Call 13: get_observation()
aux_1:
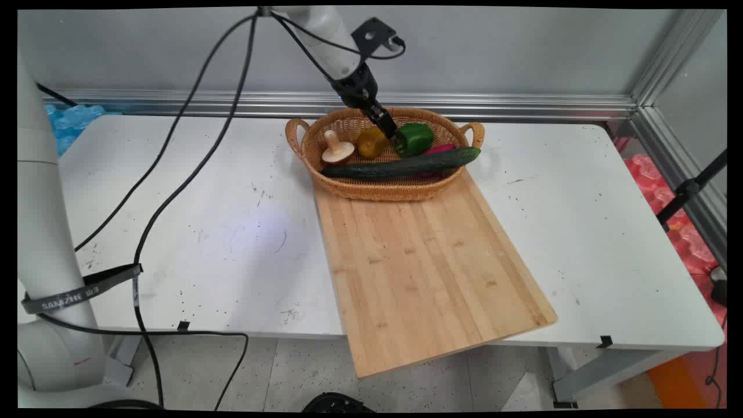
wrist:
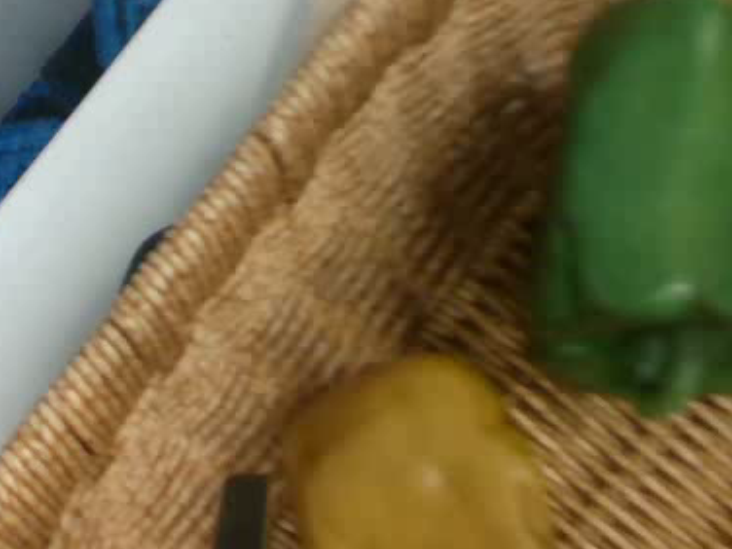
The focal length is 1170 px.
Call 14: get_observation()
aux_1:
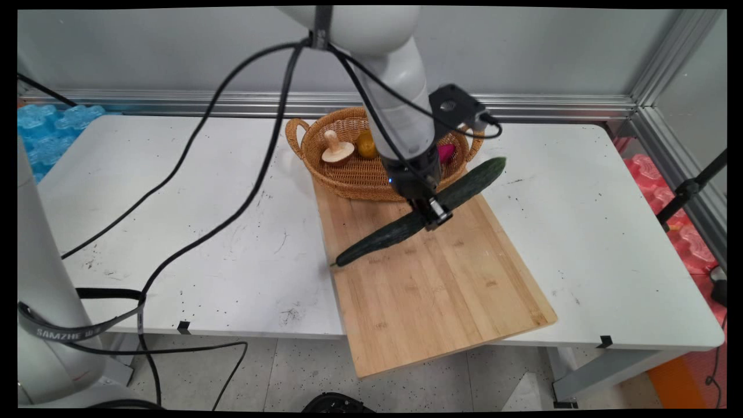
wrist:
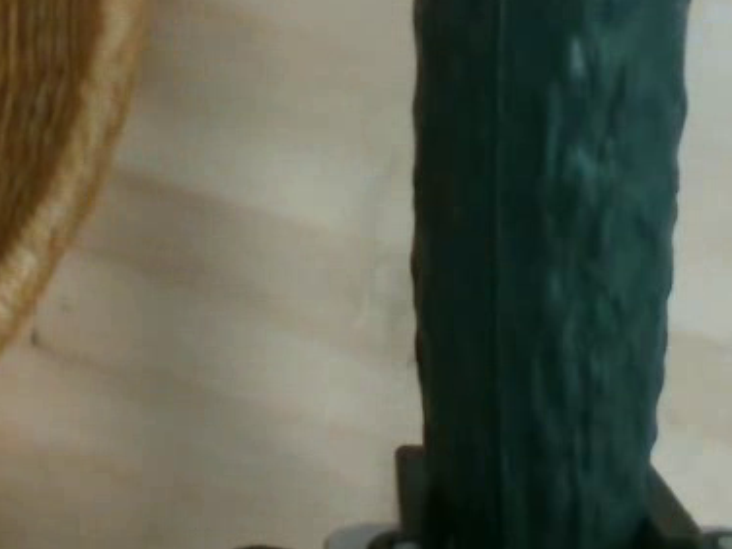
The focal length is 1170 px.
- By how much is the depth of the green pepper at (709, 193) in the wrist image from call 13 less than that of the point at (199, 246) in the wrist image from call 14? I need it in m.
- 0.069 meters
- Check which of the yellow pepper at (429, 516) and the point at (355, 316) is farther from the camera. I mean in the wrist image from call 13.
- The point at (355, 316)
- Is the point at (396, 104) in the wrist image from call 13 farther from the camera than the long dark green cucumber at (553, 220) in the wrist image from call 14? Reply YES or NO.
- YES
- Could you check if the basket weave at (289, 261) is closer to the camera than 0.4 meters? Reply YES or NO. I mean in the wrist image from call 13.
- YES
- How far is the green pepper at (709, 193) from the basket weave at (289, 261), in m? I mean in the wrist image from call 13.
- 0.089 meters
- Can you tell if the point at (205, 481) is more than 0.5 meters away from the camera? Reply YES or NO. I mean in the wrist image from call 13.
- NO
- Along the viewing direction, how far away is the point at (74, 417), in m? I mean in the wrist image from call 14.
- 0.292 meters
